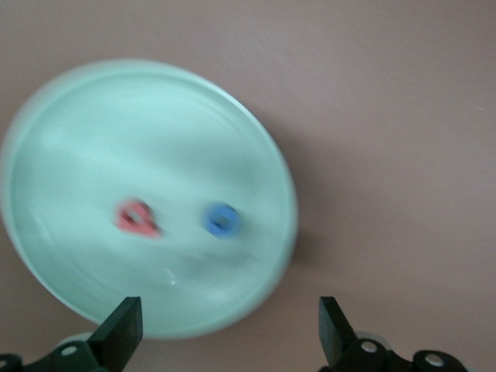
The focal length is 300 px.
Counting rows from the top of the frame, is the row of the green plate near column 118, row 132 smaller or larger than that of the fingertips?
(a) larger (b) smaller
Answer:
b
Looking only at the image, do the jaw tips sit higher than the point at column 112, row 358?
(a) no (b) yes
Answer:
b
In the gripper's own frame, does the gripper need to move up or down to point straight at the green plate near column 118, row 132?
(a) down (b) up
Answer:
b
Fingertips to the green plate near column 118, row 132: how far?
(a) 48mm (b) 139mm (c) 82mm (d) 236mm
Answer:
b
